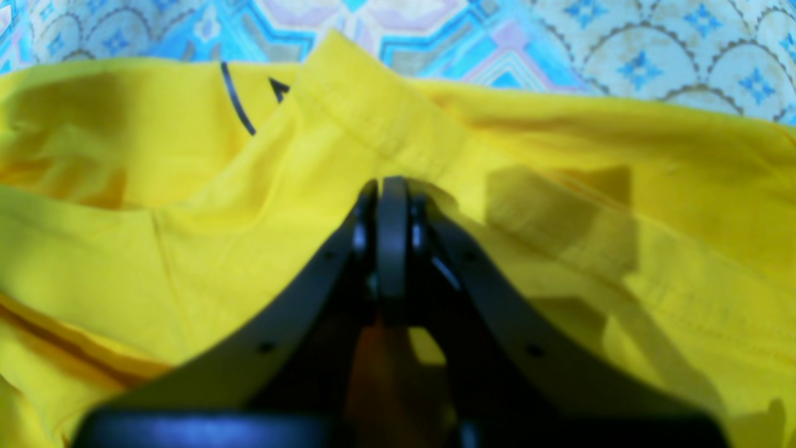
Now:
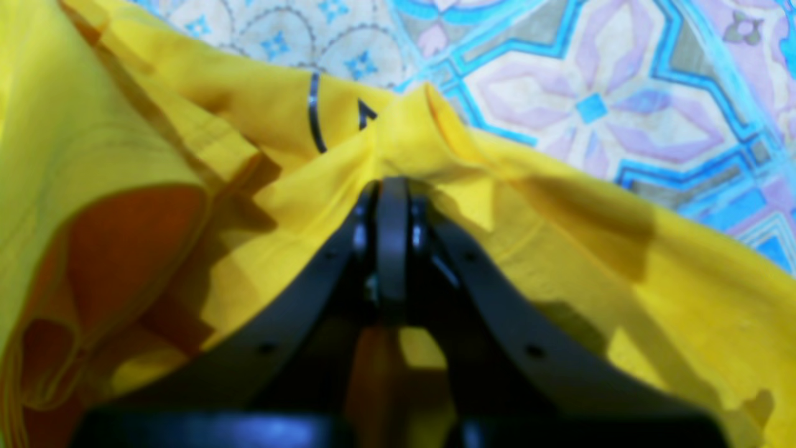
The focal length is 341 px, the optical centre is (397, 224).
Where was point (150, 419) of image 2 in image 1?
on the gripper
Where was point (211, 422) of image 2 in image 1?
on the gripper
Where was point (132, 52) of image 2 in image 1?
out of view
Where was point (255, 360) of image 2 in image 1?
on the gripper
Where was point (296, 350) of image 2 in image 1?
on the gripper
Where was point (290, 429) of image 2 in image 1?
on the gripper
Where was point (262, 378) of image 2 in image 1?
on the gripper
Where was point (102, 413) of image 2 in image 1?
on the gripper
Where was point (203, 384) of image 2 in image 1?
on the gripper
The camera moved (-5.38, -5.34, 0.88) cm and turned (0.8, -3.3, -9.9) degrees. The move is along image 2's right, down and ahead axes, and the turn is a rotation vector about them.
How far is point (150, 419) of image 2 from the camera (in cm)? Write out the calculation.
Match in image 1: it moves with the camera, so can't triangulate
Depth ~ 3.8 cm
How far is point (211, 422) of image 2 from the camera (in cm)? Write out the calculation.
Match in image 1: it moves with the camera, so can't triangulate
Depth ~ 3.8 cm
